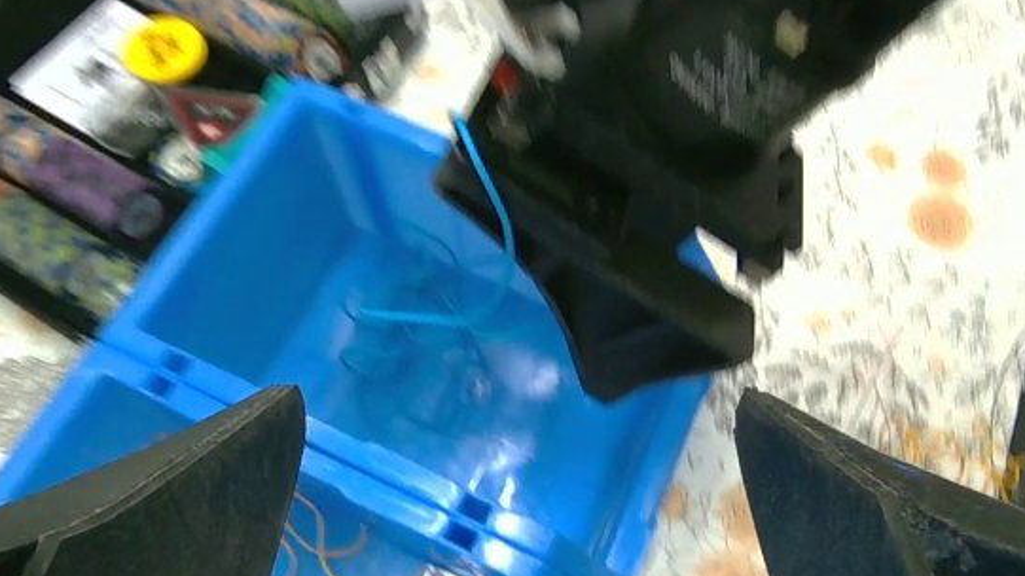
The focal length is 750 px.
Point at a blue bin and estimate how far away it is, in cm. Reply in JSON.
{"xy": [324, 230], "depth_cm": 41.5}
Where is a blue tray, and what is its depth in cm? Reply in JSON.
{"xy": [110, 425], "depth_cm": 31.0}
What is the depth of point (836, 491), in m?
0.103
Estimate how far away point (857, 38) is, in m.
0.162
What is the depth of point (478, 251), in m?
0.408
